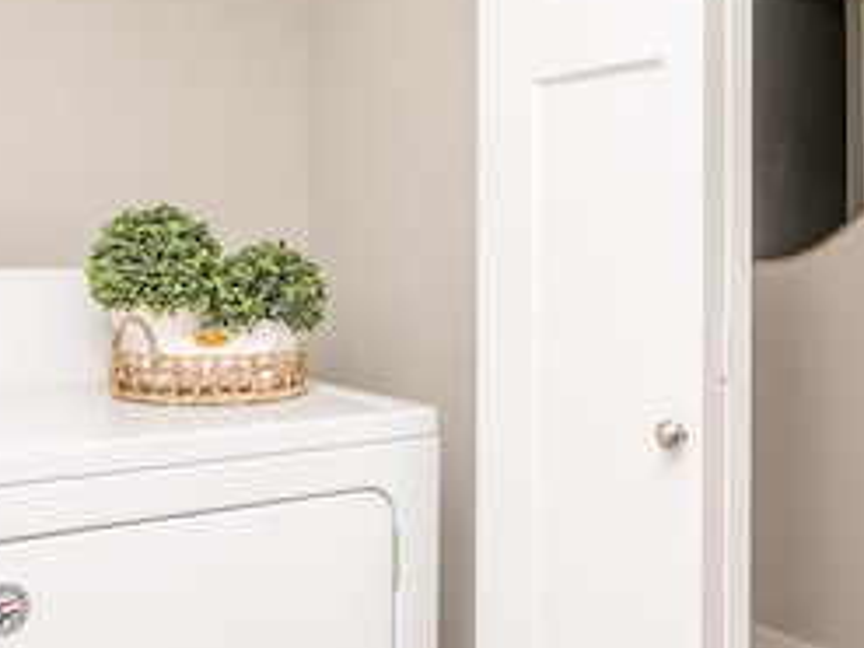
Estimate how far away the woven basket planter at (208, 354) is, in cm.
158.6
